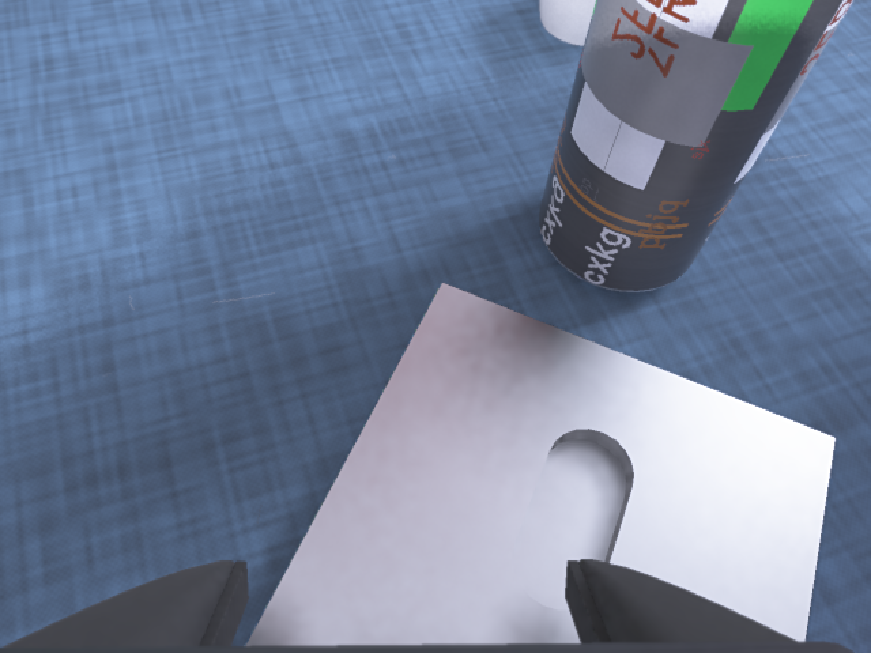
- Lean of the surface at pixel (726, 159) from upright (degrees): 0
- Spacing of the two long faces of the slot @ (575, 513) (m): 0.02
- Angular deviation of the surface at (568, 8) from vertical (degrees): 3
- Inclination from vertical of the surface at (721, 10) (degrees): 0
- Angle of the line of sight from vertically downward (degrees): 32
